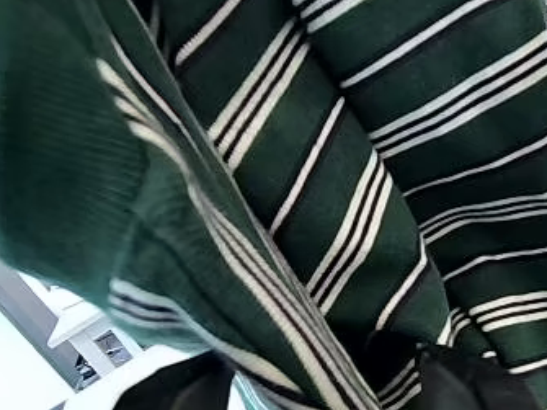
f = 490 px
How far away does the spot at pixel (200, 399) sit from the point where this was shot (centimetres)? Around 7.3 cm.
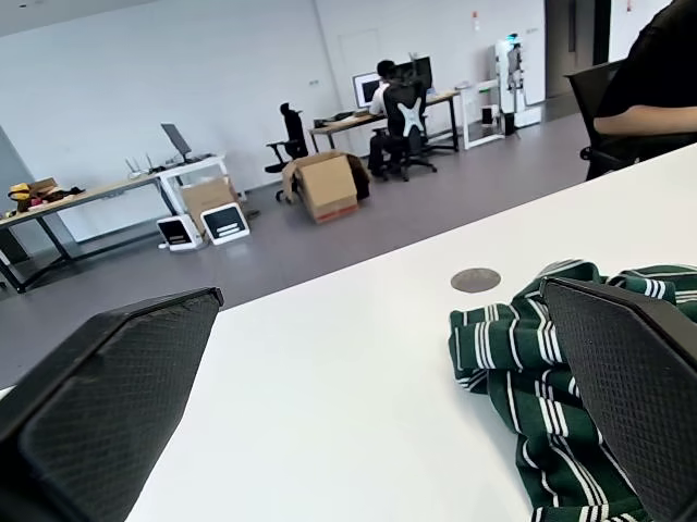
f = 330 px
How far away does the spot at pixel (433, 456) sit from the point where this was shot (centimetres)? Around 22.4 cm.
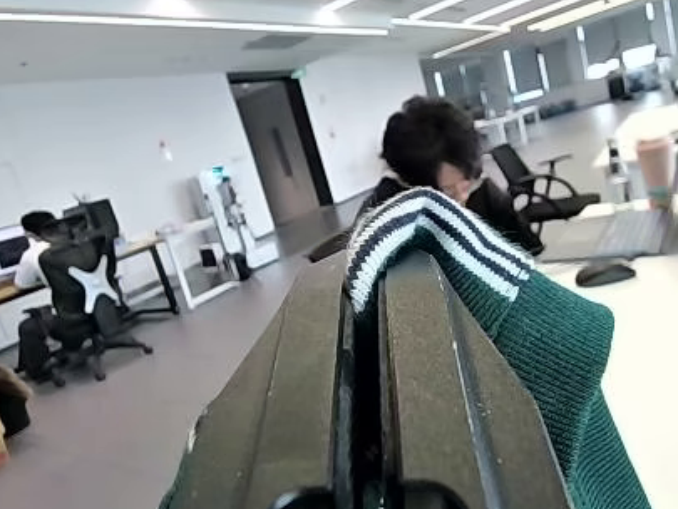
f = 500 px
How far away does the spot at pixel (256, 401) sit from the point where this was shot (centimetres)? Around 6.3 cm.
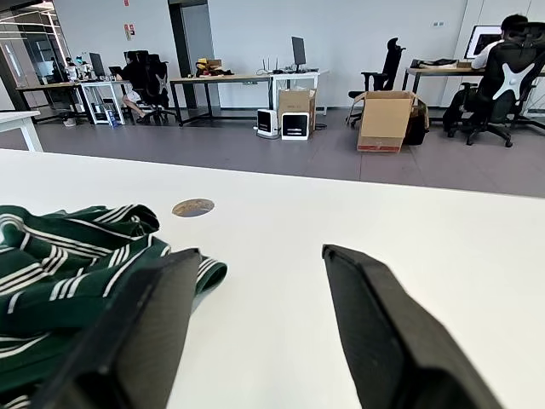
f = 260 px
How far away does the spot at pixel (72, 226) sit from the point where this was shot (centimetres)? Around 23.1 cm.
